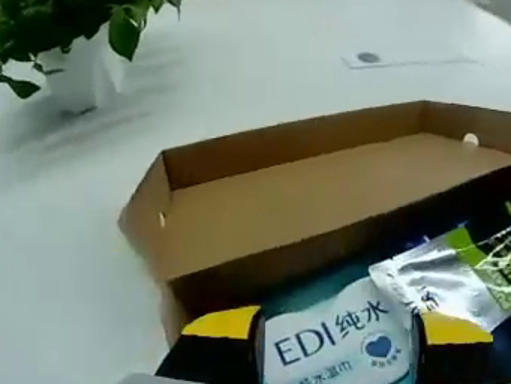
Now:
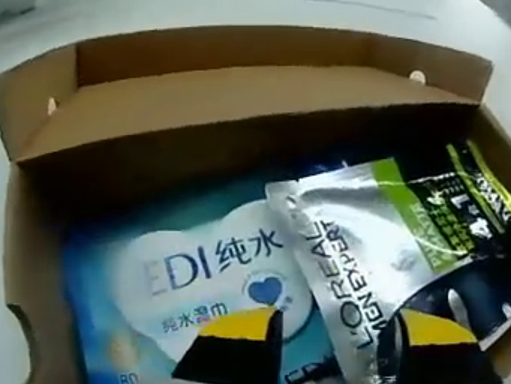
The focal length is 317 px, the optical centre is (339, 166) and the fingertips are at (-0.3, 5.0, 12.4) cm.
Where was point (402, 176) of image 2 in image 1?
[472, 239]
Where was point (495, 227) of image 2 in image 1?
out of view
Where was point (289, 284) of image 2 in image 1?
[397, 340]
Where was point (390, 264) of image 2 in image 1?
[470, 313]
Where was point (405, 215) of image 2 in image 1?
[478, 271]
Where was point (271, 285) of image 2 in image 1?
[383, 342]
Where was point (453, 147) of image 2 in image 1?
[510, 203]
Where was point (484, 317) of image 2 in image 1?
out of view
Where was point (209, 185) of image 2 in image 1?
[319, 270]
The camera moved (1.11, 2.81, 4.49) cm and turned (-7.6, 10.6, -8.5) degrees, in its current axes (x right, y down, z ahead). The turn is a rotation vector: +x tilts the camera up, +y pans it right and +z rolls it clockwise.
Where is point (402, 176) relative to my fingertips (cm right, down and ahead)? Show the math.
Match in image 1: (472, 239)
Lens distortion: too large to triangulate
Estimated depth ≈ 18.6 cm
Right of the camera = (x − centre x) × depth / focal length = (402 − 339) × 18.6 / 317 = 3.7 cm
Down from the camera = (y − centre y) × depth / focal length = (176 − 166) × 18.6 / 317 = 0.6 cm
Offset = (right, down, depth) − fingertips = (3.7, 0.6, 18.6) − (-0.3, 5.0, 12.4) = (4.0, -4.4, 6.2) cm
Would closing now pinch that exact spot? no
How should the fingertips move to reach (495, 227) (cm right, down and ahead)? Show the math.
Match in image 1: out of view, so can't triangulate
Estimated depth ≈ 18.1 cm
Right of the camera ≈ 9.9 cm
Down from the camera ≈ 3.8 cm
Offset = (right, down, depth) − fingertips = (9.9, 3.8, 18.1) − (-0.3, 5.0, 12.4) = (10.2, -1.2, 5.7) cm
Would closing now pinch that exact spot? no
